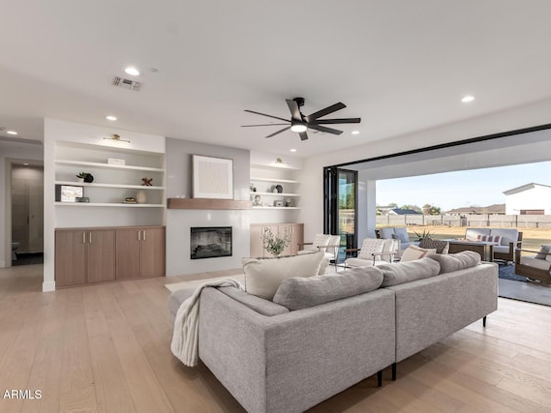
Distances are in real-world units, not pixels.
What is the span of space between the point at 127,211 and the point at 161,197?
2.19 ft

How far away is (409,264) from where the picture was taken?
246 centimetres

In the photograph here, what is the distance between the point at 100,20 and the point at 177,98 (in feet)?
4.91

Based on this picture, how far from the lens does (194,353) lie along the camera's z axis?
85.4 inches

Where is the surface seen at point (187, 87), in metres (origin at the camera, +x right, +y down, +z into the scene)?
(-1.02, -1.38, 3.47)

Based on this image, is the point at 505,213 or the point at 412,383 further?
the point at 505,213

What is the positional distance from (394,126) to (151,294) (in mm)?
4656

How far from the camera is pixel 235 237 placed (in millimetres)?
6528

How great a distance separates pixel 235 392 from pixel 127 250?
4328mm

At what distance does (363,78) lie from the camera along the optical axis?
322 cm

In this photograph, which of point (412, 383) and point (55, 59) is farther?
point (55, 59)

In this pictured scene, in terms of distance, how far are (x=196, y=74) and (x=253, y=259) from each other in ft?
7.21

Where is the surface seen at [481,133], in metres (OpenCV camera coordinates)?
(3.08, -1.08, 4.33)

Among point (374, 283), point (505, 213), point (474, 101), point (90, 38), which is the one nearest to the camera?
point (374, 283)

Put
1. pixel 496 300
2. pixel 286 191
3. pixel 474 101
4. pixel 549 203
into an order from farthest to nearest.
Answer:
pixel 286 191 > pixel 549 203 > pixel 474 101 > pixel 496 300

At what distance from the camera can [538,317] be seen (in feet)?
10.9

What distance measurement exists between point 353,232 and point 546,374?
17.5 ft

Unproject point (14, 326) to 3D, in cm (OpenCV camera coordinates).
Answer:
(-273, 126, 317)

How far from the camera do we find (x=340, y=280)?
1.91 m

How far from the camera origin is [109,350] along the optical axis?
2.60 metres

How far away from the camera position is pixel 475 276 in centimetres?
278

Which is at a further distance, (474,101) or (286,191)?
(286,191)

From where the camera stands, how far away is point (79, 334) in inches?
117
